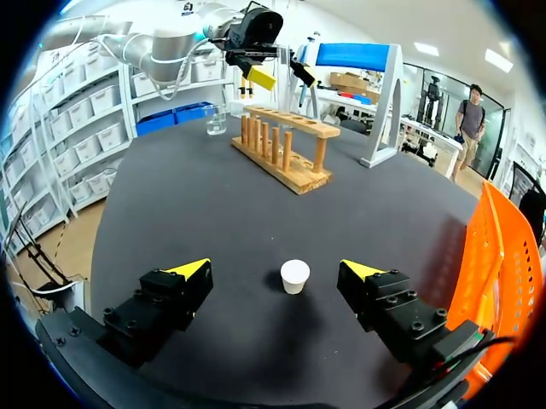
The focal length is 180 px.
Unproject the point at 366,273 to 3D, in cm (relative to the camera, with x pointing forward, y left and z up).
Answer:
(7.6, -4.5, -3.7)

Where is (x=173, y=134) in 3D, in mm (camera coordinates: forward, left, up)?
(520, 356, 225)

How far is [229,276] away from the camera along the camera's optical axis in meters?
0.146

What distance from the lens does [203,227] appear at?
0.193 metres

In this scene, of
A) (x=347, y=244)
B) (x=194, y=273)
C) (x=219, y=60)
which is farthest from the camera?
(x=219, y=60)

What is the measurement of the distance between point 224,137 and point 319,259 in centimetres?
40.4

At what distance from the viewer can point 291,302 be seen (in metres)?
0.127

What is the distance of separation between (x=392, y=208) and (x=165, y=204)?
0.324 m

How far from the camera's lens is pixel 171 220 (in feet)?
0.651

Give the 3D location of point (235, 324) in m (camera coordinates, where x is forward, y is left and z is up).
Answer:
(0.110, 0.032, -0.095)

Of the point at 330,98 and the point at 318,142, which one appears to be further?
the point at 330,98

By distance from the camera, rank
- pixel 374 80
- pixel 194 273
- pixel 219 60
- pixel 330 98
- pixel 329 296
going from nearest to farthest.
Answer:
pixel 194 273 → pixel 329 296 → pixel 219 60 → pixel 330 98 → pixel 374 80

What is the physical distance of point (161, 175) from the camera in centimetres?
28.8

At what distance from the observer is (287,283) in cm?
12.0

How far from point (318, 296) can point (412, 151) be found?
133.68 inches

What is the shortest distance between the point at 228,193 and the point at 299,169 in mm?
114

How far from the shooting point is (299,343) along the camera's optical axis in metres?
0.098

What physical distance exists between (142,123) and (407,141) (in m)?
3.937

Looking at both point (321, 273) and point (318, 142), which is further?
point (318, 142)

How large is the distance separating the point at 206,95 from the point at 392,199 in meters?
2.436

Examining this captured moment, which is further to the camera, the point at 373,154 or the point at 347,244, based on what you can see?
the point at 373,154

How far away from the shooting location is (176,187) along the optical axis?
0.256m

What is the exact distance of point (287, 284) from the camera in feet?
0.401
